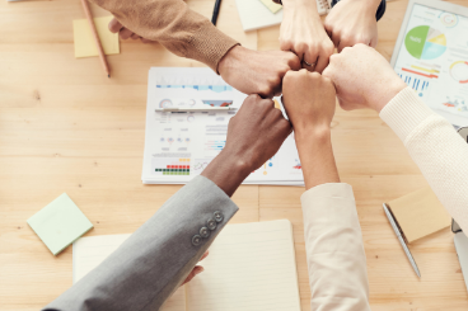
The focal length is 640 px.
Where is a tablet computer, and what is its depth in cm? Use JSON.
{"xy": [447, 56], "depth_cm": 113.8}
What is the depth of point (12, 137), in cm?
108.6
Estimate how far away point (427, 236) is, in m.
1.04
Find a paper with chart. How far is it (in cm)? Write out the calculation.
Pixel: (200, 130)
Edge pixels: (148, 103), (303, 182)
Size in pixels = √((303 - 148)² + (182 - 103)²) = 174 px
Physical size ≈ 29.6 cm
Depth = focal length · physical size / size in pixels = 640 · 29.6 / 174 = 108.9 cm
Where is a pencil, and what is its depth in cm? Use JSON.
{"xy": [96, 34], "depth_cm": 112.9}
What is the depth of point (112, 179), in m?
1.06
